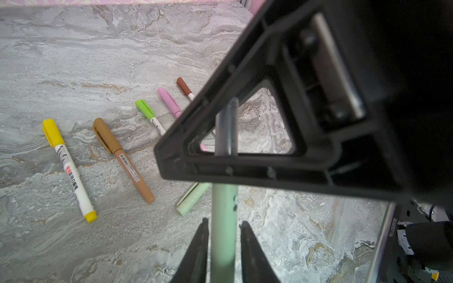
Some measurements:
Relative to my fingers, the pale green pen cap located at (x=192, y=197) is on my left.
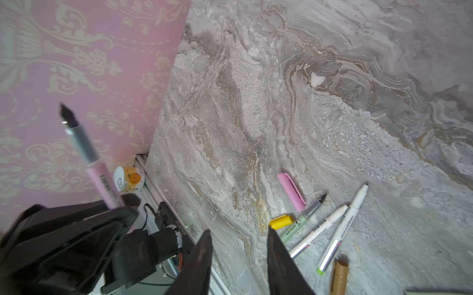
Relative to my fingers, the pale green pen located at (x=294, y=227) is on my right.
